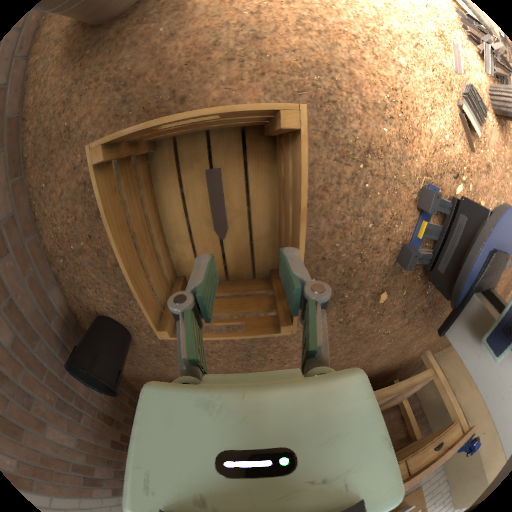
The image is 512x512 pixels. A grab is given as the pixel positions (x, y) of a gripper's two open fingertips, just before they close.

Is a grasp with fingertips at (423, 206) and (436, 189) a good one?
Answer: No

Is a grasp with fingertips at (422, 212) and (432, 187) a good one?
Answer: Yes

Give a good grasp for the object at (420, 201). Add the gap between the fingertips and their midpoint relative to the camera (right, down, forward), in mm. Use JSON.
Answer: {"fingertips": [[424, 212], [431, 186]], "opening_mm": 84, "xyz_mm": [511, -166, 426]}

